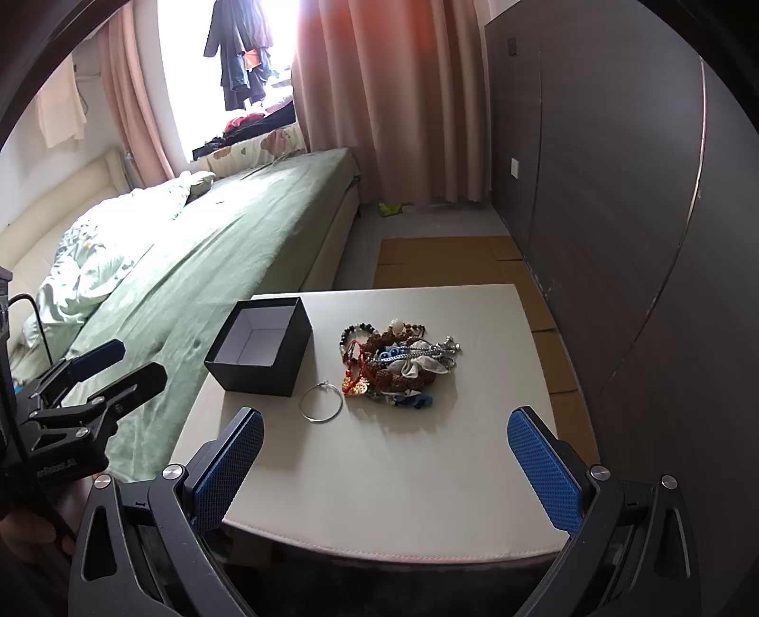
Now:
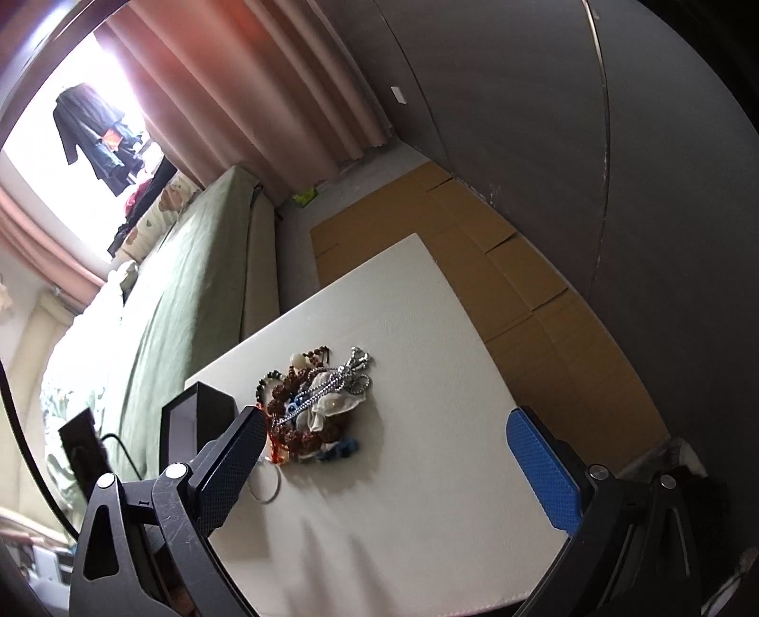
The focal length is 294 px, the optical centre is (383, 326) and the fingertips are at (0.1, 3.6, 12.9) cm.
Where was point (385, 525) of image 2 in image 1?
[433, 468]
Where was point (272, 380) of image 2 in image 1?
[362, 331]
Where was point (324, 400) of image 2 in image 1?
[424, 358]
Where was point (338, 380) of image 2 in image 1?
[435, 351]
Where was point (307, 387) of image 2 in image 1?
[407, 345]
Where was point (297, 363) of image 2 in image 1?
[396, 327]
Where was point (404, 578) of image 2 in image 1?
[433, 517]
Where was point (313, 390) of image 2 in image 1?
[414, 349]
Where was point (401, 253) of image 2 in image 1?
[496, 291]
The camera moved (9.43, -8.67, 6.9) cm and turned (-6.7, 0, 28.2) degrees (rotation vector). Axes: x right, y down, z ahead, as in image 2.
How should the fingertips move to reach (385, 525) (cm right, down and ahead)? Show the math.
In image 1: (433, 468)
Lens distortion: too large to triangulate
Estimated depth ≈ 18.7 cm
Right of the camera ≈ 0.1 cm
Down from the camera ≈ 15.1 cm
Offset = (right, down, depth) − fingertips = (0.1, 15.1, 18.7) − (0.1, 3.6, 12.9) = (0.0, 11.5, 5.8) cm
Between the fingers? no
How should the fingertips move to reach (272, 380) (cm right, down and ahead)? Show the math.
In image 1: (362, 331)
Lens distortion: too large to triangulate
Estimated depth ≈ 31.6 cm
Right of the camera ≈ -12.8 cm
Down from the camera ≈ 6.2 cm
Offset = (right, down, depth) − fingertips = (-12.8, 6.2, 31.6) − (0.1, 3.6, 12.9) = (-12.9, 2.6, 18.7) cm
Between the fingers? no
